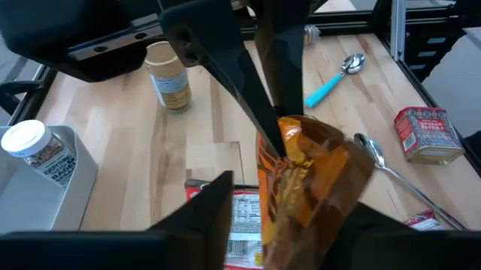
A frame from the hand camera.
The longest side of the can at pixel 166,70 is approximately 118 mm.
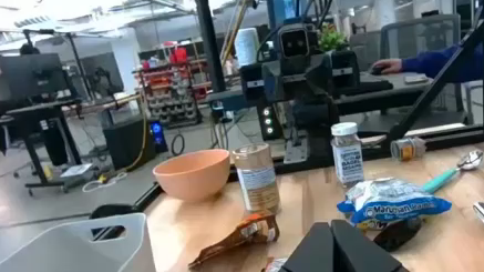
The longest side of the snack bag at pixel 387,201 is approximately 123 mm.
